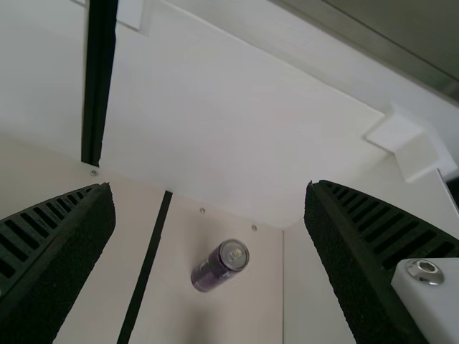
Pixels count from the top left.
Input: If the camera pans left, does the black strip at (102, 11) leave the frame earlier or later than whatever is at the centre right now?
Output: Later
Input: If the robot turned its wrist camera as little as possible so that the black strip ended up dead centre, would it turn left or right?
Output: Left
